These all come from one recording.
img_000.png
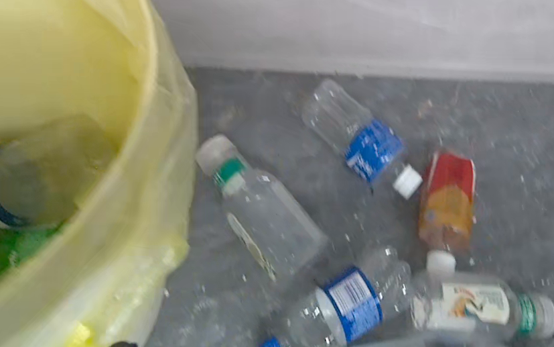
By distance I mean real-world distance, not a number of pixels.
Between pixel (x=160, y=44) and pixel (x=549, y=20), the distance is 61 cm.
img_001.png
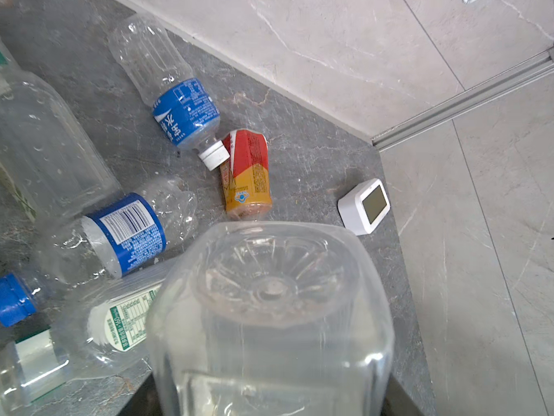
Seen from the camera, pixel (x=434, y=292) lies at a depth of 71 cm.
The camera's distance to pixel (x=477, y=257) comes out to 65 cm.
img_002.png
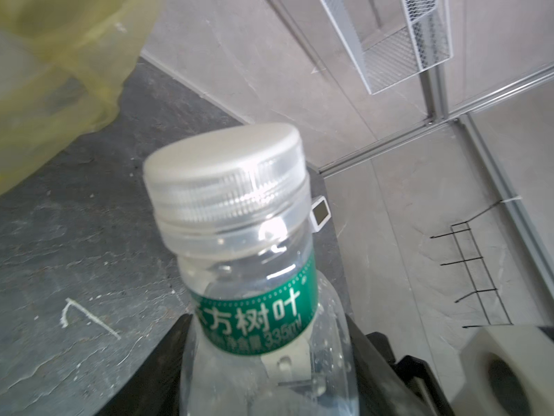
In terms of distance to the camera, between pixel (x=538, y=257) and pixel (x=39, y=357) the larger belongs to pixel (x=538, y=257).
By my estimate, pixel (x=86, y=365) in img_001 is 19 cm from the camera.
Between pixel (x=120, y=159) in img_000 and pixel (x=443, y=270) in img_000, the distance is 37 cm.
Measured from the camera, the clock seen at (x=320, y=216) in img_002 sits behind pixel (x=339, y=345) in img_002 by 61 cm.
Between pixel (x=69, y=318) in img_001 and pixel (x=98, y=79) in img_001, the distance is 23 cm.
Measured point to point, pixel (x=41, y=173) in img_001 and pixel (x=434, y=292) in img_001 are 79 cm apart.
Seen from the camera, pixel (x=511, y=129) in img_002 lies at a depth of 67 cm.
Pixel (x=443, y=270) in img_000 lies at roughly 46 cm from the camera.
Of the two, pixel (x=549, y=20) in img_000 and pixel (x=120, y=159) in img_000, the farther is pixel (x=549, y=20) in img_000.
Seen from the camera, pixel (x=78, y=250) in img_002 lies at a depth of 25 cm.
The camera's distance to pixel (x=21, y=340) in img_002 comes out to 20 cm.
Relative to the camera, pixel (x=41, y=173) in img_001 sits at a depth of 19 cm.
